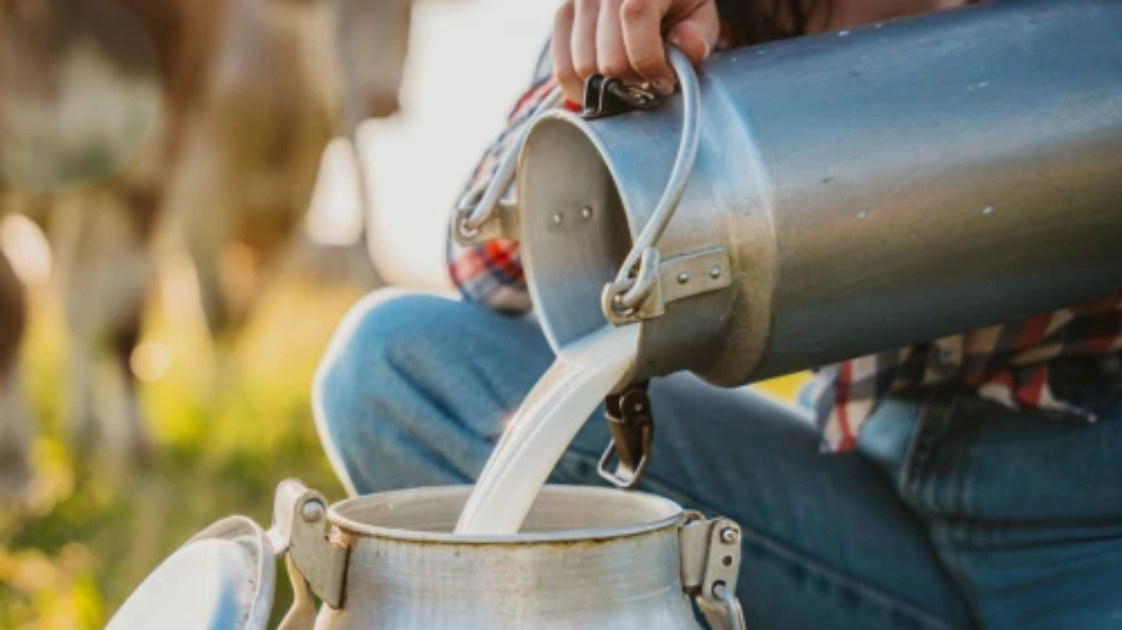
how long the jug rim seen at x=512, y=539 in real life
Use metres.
It's about 0.18 metres long.
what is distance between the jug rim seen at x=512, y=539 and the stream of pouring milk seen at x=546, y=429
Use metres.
Roughly 0.13 metres in a straight line.
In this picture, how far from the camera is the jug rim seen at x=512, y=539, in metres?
Looks like 1.35 metres.
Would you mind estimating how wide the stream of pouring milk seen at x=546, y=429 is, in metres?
It measures about 0.03 metres.
